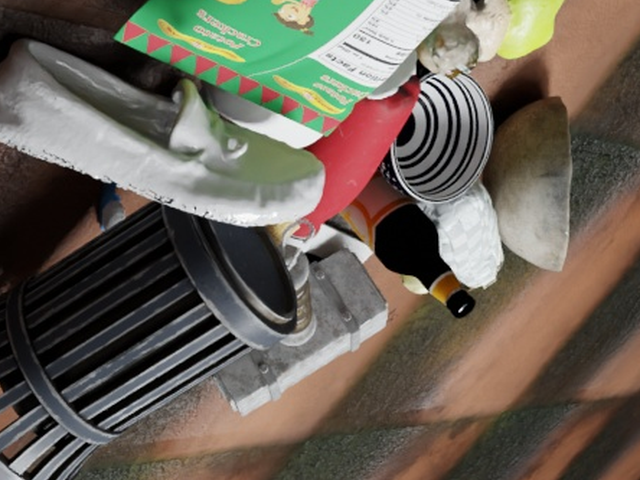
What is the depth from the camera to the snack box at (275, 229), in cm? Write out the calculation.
Edge pixels: (175, 91), (282, 241)
Real span across the view ≈ 14.9 cm
Span in the image = √((282 − 175)² + (241 − 91)²) = 184 px
Focal length ≈ 1320 px
Distance = focal length × real span ÷ span in the image = 1320 × 14.9 ÷ 184 = 106.9 cm
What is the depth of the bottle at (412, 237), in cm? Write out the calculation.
Edge pixels: (356, 197), (475, 305)
Real span across the view ≈ 14.4 cm
Span in the image = √((475 − 356)² + (305 − 197)²) = 161 px
Distance = focal length × real span ÷ span in the image = 1320 × 14.4 ÷ 161 = 118.1 cm
